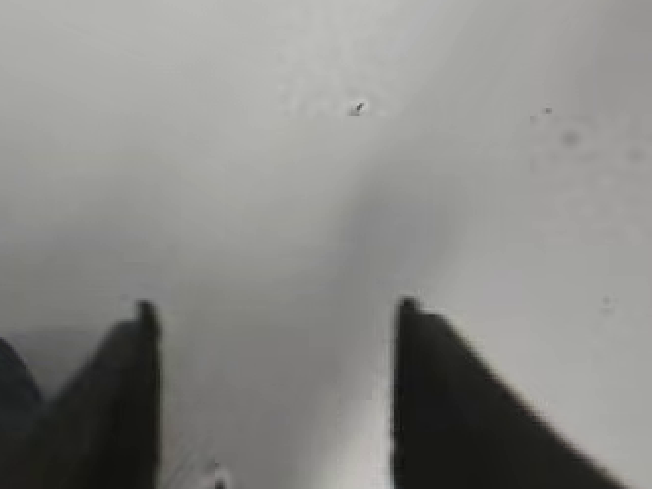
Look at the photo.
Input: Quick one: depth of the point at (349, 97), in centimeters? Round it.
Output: Close to 23 cm.
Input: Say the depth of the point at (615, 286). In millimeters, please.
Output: Looks like 224 mm.
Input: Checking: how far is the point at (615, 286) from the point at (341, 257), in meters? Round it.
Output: Best guess: 0.06 m.
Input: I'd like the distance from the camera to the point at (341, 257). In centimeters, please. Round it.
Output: It's 23 cm away.
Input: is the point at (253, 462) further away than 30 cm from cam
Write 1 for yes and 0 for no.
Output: 0
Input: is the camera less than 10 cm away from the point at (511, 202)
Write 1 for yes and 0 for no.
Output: 0
